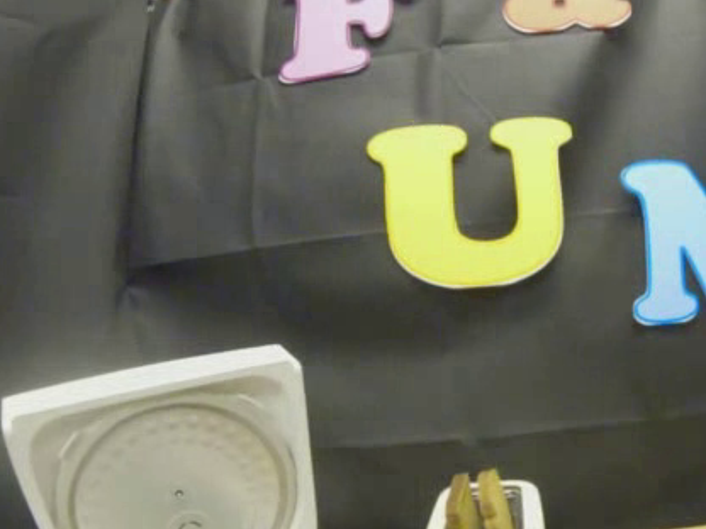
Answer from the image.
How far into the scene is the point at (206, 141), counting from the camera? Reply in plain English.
Roughly 111.9 centimeters from the viewpoint.
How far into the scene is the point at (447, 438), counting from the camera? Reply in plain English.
Roughly 91.2 centimeters from the viewpoint.
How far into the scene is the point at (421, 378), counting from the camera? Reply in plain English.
Roughly 93.1 centimeters from the viewpoint.
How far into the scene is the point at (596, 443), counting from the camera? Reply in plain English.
Roughly 83.4 centimeters from the viewpoint.
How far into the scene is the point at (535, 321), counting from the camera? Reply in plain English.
Roughly 88.2 centimeters from the viewpoint.
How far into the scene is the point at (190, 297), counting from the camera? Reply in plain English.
Roughly 107.2 centimeters from the viewpoint.
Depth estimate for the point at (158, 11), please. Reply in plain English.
Looks like 121.1 centimeters.
